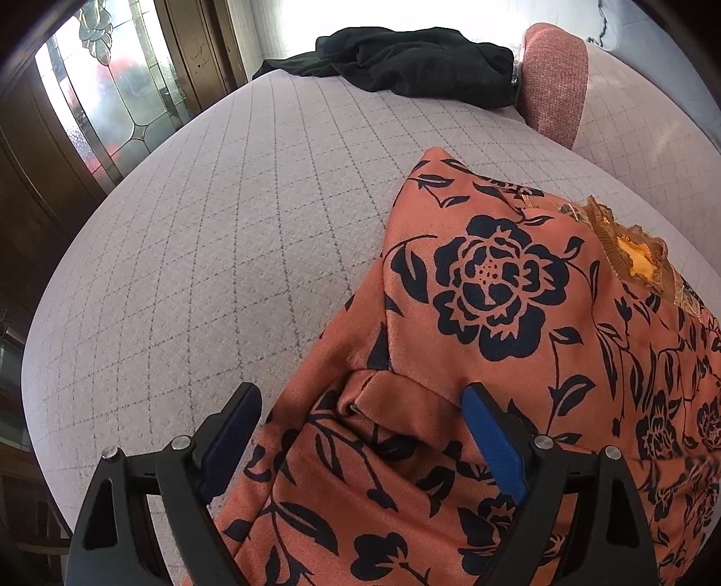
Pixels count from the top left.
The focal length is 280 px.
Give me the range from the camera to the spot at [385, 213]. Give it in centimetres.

18.5

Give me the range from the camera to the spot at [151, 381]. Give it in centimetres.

13.2

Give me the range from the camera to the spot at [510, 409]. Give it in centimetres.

10.4

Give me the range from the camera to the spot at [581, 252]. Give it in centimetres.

12.2

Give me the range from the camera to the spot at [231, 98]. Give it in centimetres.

34.4

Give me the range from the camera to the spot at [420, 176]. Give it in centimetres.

16.4

